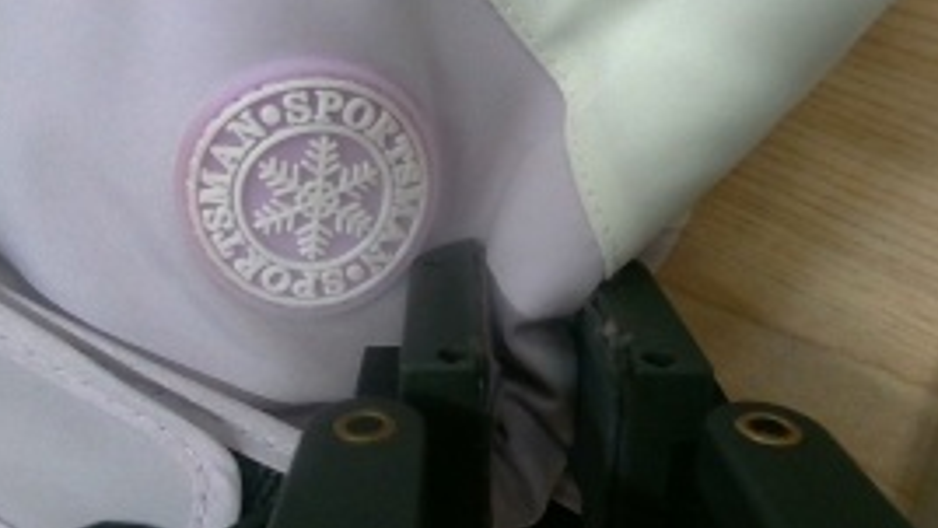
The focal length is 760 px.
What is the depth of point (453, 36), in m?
0.085
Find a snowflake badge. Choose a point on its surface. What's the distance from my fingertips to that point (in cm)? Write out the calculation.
Where the fingertips would meet: at (506, 333), depth ≈ 11.2 cm
Snowflake badge: at (309, 190), depth ≈ 8.7 cm
Forward = object depth - fingertip depth = 8.7 - 11.2 = -2.5 cm
Right of the fingertips ≈ -2.4 cm
Down from the fingertips ≈ -1.8 cm
Straight-line distance = sqrt(forward^2 + right^2 + down^2) = sqrt((-2.5)^2 + (-2.4)^2 + (-1.8)^2) = 3.9 cm
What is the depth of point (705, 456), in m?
0.071
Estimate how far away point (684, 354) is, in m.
0.078
